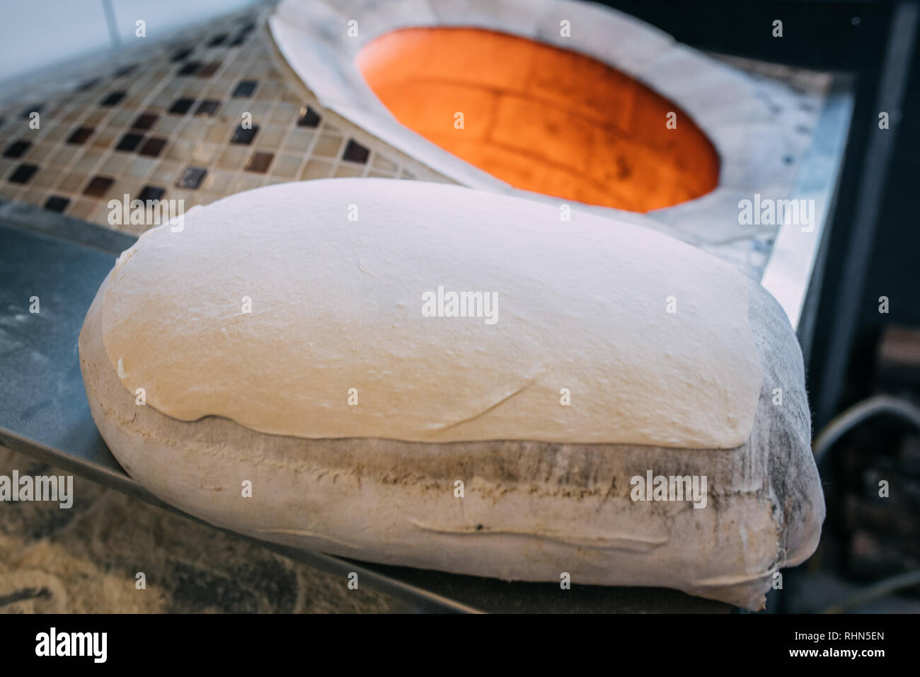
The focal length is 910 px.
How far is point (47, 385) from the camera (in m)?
0.70
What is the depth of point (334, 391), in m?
0.58
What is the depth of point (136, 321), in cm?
62.2
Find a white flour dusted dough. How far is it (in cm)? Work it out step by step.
Location: (422, 358)
Edge pixels: (105, 294), (754, 345)
Apparent size = √((754 - 105)² + (345 - 294)²) = 651 px
Physical size ≈ 43.0 cm
Distance from the camera = focal length · physical size / apparent size = 910 · 43.0 / 651 = 60.1 cm
